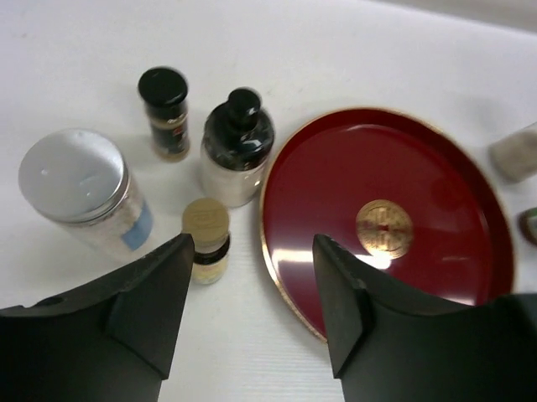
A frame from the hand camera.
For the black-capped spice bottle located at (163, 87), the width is 3 cm.
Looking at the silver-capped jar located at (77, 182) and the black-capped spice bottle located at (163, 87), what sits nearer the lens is the silver-capped jar.
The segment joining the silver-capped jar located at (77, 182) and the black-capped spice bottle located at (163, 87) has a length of 12 cm.
